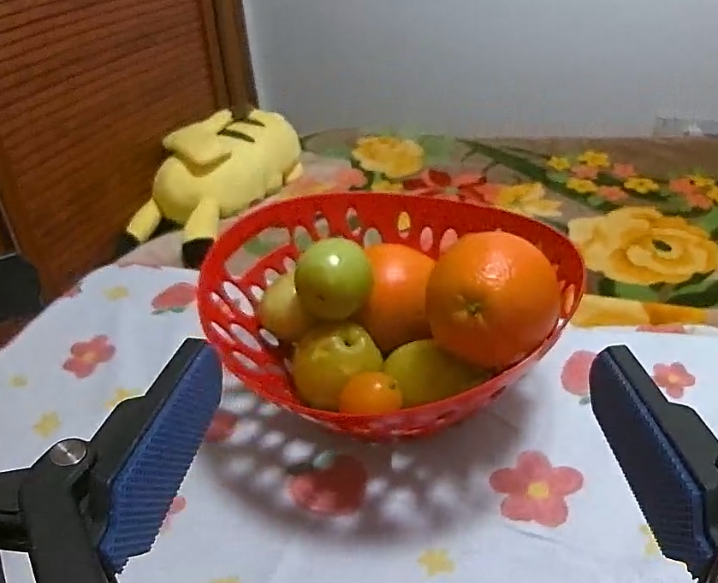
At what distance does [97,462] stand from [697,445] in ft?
0.344

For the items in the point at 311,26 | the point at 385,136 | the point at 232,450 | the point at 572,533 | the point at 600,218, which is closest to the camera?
the point at 572,533

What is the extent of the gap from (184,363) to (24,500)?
0.048 m

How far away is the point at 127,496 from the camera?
8.0 cm

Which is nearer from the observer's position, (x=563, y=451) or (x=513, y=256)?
(x=513, y=256)

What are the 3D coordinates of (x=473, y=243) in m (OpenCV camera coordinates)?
(0.062, -0.026, 0.281)

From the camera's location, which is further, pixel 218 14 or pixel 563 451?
pixel 218 14

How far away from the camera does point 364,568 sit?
0.865 ft

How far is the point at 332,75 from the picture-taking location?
86.43 inches

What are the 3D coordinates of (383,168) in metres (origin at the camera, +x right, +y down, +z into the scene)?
(0.062, -0.310, 1.310)

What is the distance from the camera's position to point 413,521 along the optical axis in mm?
284

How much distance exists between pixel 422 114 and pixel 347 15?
1.782 ft

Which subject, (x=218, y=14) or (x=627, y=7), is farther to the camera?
(x=627, y=7)

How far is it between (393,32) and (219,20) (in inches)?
40.20

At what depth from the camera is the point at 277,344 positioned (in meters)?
0.377

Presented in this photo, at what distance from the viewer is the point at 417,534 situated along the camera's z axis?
0.278m

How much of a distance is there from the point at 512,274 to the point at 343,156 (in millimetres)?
1164

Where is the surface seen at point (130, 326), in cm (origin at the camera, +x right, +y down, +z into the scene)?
(-21.3, 3.8, 46.1)

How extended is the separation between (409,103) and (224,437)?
2.039 m

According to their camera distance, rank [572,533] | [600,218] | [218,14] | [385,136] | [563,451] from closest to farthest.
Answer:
[572,533], [563,451], [600,218], [218,14], [385,136]

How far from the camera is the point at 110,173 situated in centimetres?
98.4

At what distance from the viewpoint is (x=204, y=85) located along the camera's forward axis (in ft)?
3.992

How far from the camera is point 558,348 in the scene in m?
0.379
